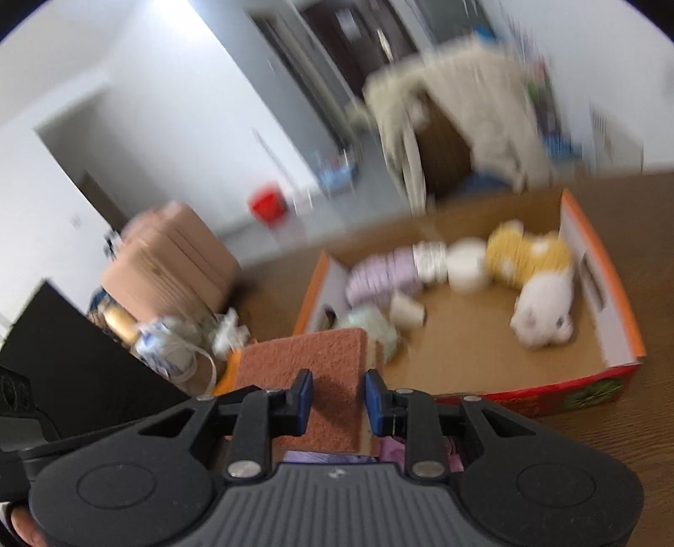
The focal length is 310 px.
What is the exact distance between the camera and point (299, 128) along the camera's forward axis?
2486mm

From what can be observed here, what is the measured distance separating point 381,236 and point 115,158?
387.5 cm

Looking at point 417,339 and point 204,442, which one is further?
point 417,339

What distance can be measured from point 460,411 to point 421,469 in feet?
0.132

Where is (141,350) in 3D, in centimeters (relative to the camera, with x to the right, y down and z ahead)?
(-39.0, 9.3, 52.6)

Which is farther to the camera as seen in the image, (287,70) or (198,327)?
(287,70)

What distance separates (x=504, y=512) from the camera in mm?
38

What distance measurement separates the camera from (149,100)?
82.26 inches

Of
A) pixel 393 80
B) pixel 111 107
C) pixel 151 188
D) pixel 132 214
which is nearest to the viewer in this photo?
pixel 393 80

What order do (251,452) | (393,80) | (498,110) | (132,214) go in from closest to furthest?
(251,452), (498,110), (393,80), (132,214)

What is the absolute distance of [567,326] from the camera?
226mm

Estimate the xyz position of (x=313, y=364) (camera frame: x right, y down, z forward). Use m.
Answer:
(-0.013, 0.030, 0.152)

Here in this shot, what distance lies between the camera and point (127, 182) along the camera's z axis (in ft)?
9.645

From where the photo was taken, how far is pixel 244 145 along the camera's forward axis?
2.413m

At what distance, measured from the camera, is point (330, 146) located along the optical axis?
2934 mm

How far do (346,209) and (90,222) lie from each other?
2147 millimetres

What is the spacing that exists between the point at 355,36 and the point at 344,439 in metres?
4.481

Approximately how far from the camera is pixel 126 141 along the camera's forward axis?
2476 millimetres

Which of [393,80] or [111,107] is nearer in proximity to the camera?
[393,80]

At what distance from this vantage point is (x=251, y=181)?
8.925 feet

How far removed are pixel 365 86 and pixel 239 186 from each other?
232.9cm

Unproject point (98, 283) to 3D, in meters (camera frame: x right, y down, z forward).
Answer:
(-1.905, -0.161, 1.945)

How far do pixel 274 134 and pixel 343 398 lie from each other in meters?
2.659
